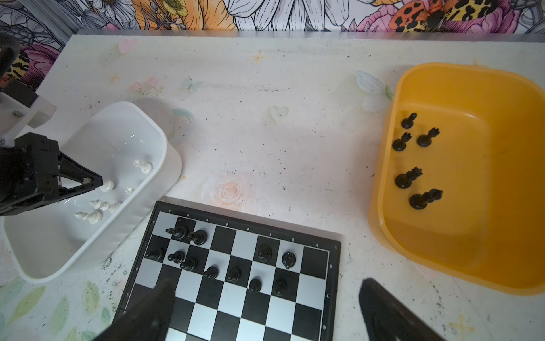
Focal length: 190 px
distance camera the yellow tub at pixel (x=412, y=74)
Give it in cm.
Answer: 25.9 cm.
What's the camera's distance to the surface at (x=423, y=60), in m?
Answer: 0.335 m.
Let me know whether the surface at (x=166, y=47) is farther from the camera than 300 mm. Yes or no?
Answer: Yes.
